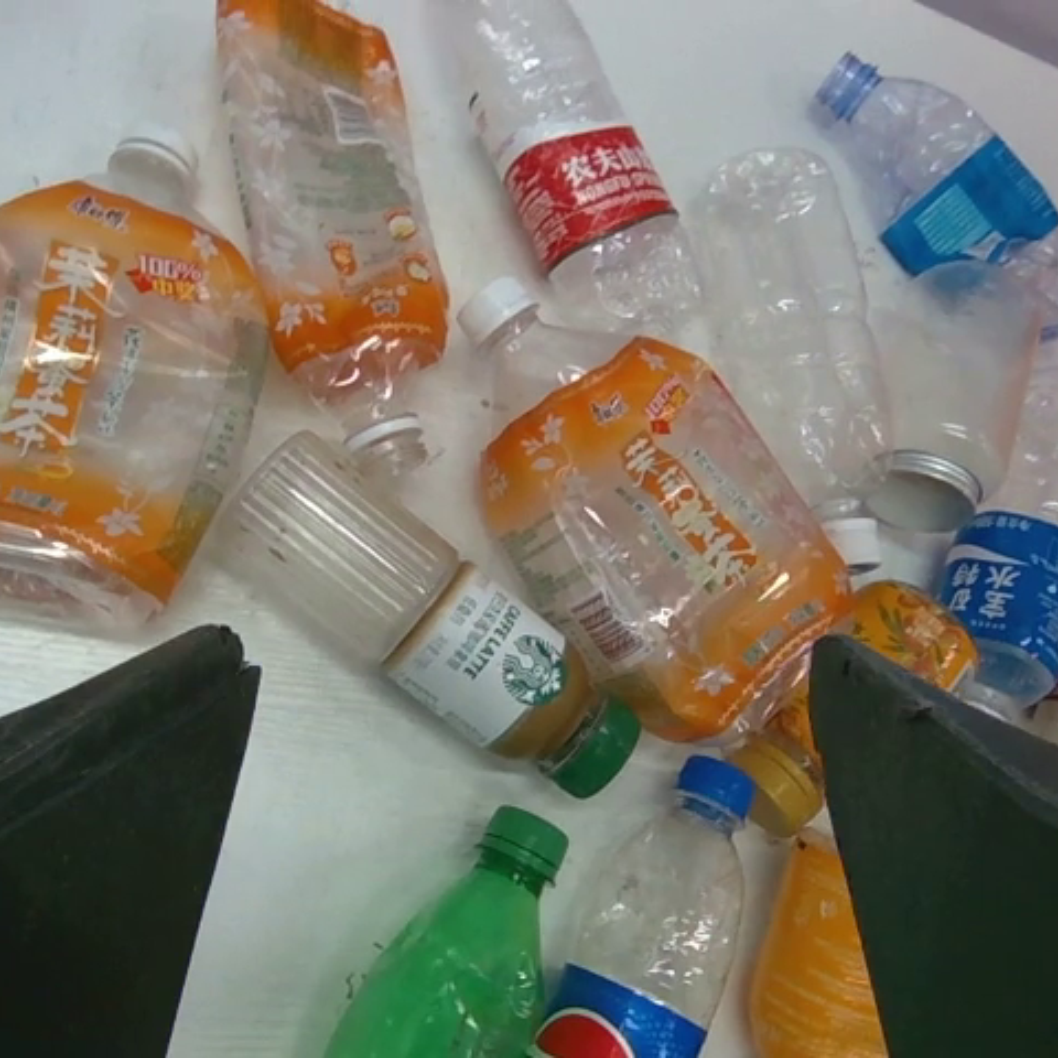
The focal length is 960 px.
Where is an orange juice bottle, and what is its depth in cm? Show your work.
Location: (649, 519)
Opposite edges: (486, 290), (771, 699)
Size in the image = √((771 - 486)² + (699 - 290)²) = 499 px
Actual size ≈ 19.3 cm
Depth = focal length × actual size / size in the image = 960 × 19.3 / 499 = 37.1 cm
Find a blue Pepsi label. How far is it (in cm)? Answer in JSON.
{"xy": [1019, 563], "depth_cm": 43.9}
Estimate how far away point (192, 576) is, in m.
0.357
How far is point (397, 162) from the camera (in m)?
0.399
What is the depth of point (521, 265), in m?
0.446
